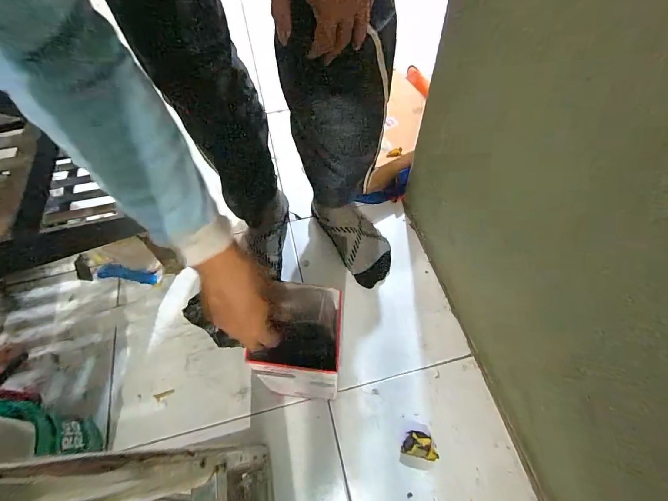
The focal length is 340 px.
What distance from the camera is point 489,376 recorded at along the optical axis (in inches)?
24.38

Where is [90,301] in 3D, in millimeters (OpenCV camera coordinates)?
(-522, 110, 724)

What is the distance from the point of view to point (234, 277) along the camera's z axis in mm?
375

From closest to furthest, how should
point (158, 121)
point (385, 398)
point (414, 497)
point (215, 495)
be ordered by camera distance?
1. point (158, 121)
2. point (215, 495)
3. point (414, 497)
4. point (385, 398)

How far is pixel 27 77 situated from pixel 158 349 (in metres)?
0.56

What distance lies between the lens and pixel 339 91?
52.7cm

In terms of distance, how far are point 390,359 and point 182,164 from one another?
1.650 ft

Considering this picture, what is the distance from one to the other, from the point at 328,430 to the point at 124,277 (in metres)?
0.55

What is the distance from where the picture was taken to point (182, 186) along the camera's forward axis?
32.7 cm

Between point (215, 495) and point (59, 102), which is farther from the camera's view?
point (215, 495)

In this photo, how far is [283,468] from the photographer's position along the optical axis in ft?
1.85

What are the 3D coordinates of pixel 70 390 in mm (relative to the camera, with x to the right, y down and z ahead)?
(-482, 256, 617)

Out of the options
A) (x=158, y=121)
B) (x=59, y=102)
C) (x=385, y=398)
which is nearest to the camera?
(x=59, y=102)

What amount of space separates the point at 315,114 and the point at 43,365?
2.350 ft

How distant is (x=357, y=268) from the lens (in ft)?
2.38

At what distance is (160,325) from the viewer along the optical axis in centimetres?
70.3

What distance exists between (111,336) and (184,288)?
0.17m

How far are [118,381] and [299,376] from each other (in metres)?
0.41

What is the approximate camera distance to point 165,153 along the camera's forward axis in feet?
1.03

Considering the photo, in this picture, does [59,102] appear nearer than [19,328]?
Yes

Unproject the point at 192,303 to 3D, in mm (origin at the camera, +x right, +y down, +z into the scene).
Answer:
(-241, 91, 575)

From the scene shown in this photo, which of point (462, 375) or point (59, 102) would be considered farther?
point (462, 375)

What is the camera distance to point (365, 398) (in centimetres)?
61.4
